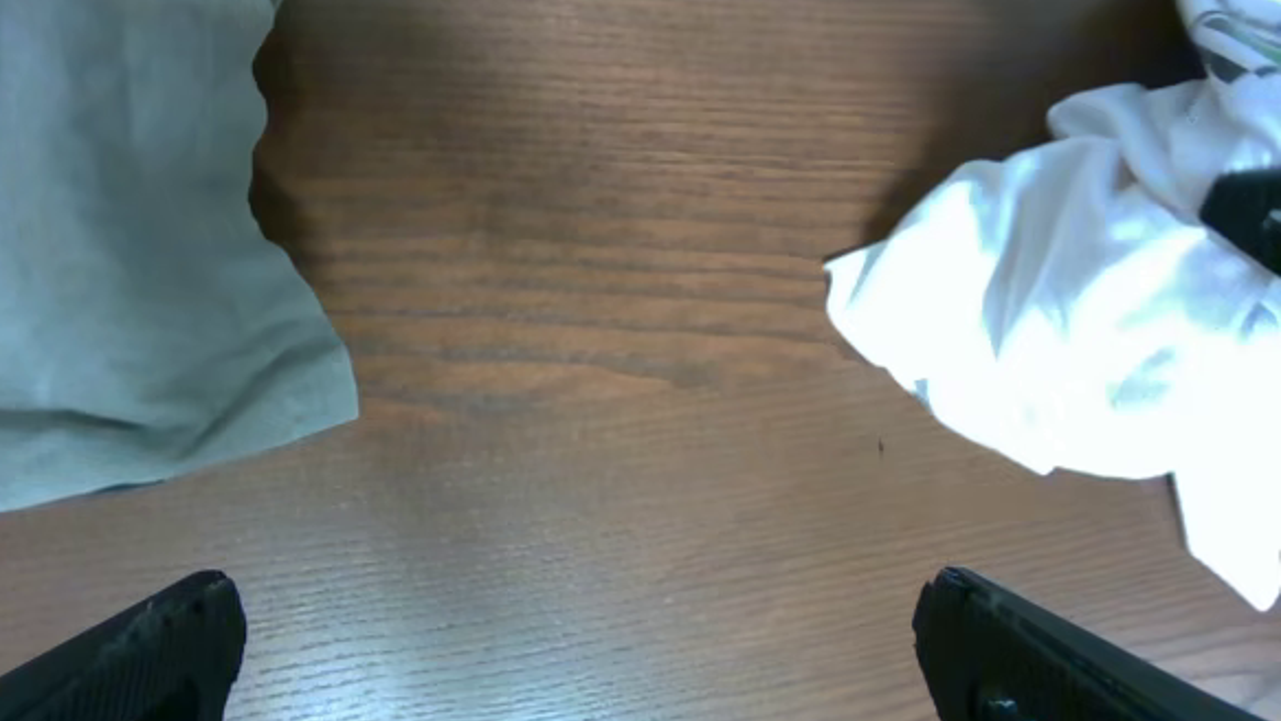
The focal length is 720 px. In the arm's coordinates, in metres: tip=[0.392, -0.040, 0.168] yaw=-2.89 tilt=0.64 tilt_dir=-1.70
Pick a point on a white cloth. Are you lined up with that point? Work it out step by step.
White cloth: pixel (1053, 306)
Spot straight below the gripper: (450, 504)
Gap right in the picture: about 0.212 m
Gap up in the picture: about 0.076 m
Picture right, in the arm's axes = (cos(yaw), sin(yaw)) = (cos(-2.89), sin(-2.89)) = (-0.969, -0.249)
Picture up, in the arm's axes = (-sin(yaw), cos(yaw)) = (0.249, -0.969)
Move = gap right * picture right + gap up * picture up = 0.212 * (-0.969, -0.249) + 0.076 * (0.249, -0.969) = (-0.187, -0.126) m
Goal = tip + move = (0.392, -0.040) + (-0.187, -0.126) = (0.205, -0.166) m
Length of the move = sqrt((-0.187)^2 + (-0.126)^2) = 0.225 m
Lined up (within 0.02 m)? 0.225 >= 0.02, so no
